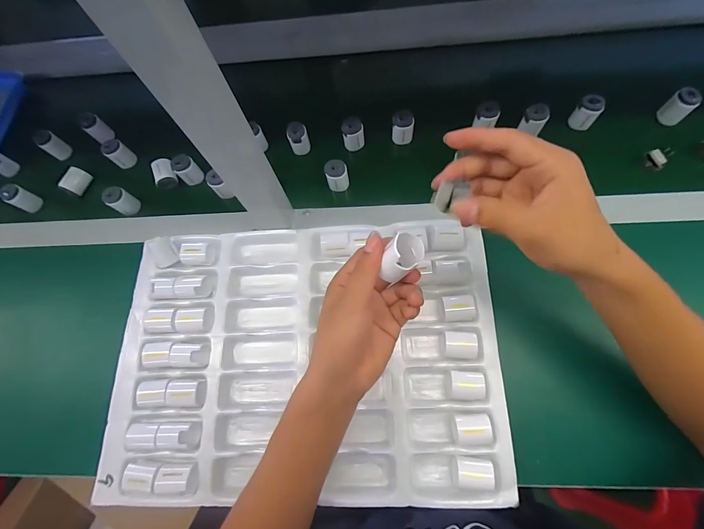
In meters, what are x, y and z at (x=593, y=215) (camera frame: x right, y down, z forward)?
(0.173, -0.035, 0.239)

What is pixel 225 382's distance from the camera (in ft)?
1.30

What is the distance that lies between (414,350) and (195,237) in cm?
32.9

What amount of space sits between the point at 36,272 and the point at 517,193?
682 mm

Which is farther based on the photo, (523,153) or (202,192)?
(202,192)

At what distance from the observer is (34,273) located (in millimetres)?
519

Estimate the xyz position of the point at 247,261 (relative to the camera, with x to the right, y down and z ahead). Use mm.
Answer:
(-144, -4, 455)

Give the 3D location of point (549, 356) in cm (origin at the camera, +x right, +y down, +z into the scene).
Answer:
(26.8, 12.5, 45.0)

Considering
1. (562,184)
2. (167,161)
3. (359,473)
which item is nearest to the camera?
(562,184)

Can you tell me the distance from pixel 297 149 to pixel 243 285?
219 mm

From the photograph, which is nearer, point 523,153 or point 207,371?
point 523,153

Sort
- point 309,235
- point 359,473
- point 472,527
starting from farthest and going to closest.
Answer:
point 309,235 > point 359,473 > point 472,527

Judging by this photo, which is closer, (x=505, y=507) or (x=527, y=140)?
(x=527, y=140)

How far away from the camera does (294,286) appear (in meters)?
0.43

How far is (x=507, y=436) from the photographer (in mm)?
348

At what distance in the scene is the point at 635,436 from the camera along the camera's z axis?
383 mm

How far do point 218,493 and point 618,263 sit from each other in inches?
17.47

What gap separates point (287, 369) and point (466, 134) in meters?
0.32

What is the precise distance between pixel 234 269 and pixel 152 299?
0.11 meters

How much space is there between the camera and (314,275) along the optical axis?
1.391ft

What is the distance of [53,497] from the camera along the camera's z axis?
0.73 meters

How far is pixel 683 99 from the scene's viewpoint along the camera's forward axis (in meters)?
0.45

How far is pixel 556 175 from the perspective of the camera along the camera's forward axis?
0.23m
